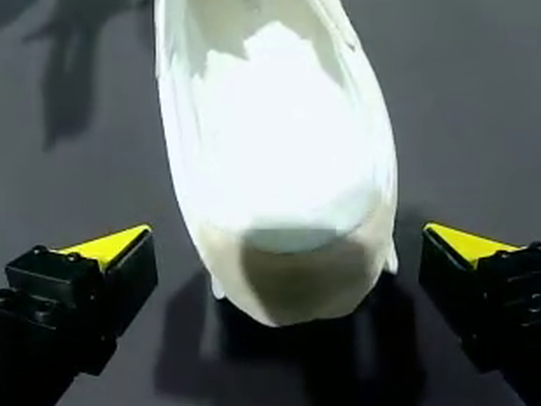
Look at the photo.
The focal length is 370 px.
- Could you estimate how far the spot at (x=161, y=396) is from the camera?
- 184 millimetres
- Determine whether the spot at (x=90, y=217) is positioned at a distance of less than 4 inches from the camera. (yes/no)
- No
